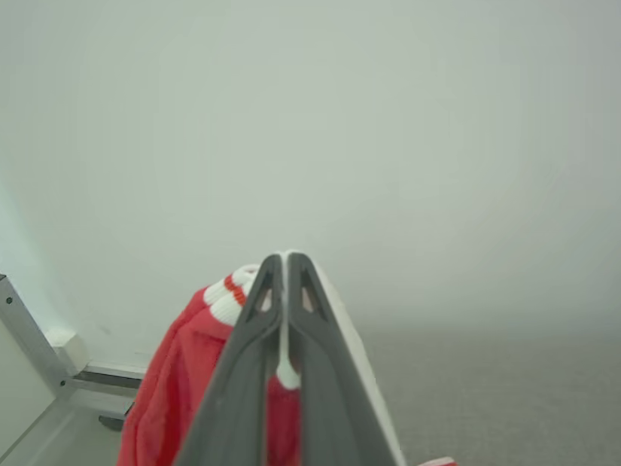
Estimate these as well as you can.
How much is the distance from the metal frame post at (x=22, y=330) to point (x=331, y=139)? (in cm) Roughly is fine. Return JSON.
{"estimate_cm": 70}
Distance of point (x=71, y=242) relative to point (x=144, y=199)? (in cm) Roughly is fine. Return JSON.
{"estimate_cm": 19}
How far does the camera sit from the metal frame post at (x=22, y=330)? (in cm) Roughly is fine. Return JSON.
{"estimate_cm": 66}
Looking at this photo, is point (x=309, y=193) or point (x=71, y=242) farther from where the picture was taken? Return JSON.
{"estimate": "point (x=71, y=242)"}
